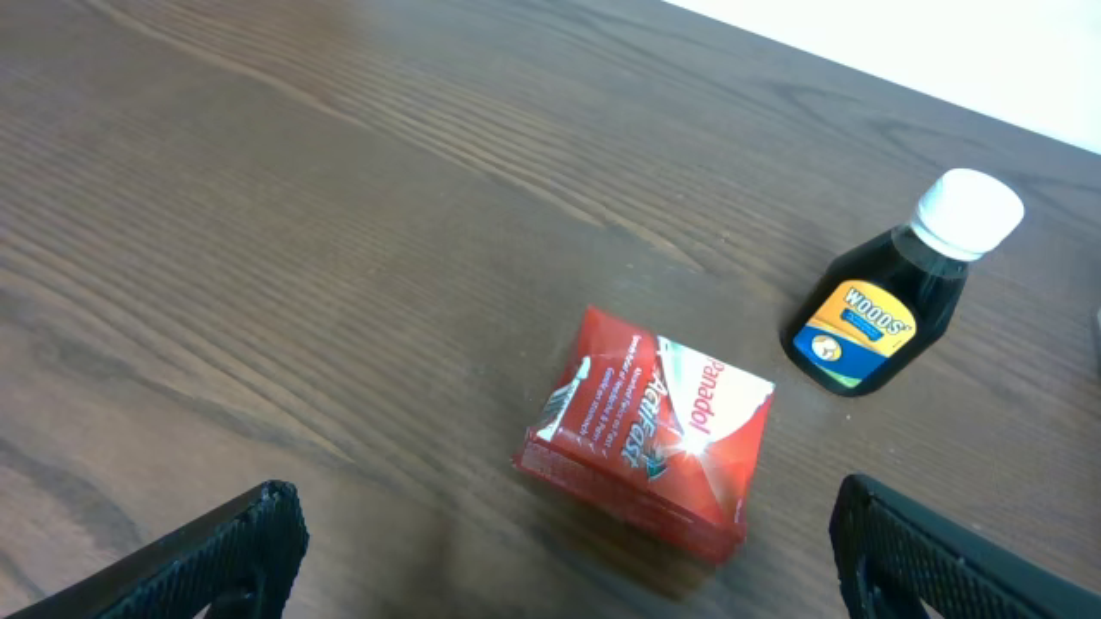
1. Judging by the image, how wide do you think the red box is? Reply in plain English.
Close to 7.8 cm.
2. Judging by the image, how wide do you think the dark bottle is? Reply in plain English.
Close to 4.6 cm.
3. How long is the dark bottle from one end to the other? Reply in plain English.
It's about 10.9 cm long.
4. Which of the red box and the dark bottle is at the front, depth-wise? Reply in plain English.
That's the red box.
